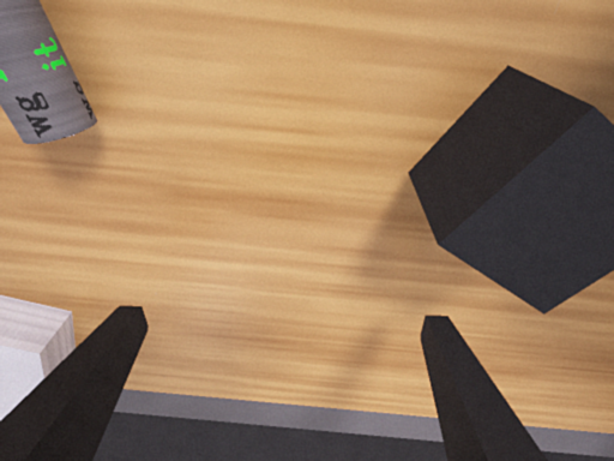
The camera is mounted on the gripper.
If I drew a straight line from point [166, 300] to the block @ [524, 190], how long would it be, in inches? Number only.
5.1
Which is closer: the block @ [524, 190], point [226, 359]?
block @ [524, 190]
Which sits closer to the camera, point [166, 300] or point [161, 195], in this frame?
point [161, 195]
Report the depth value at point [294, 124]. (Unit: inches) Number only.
4.0
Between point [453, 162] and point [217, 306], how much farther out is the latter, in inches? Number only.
2.2
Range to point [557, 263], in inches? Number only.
3.2
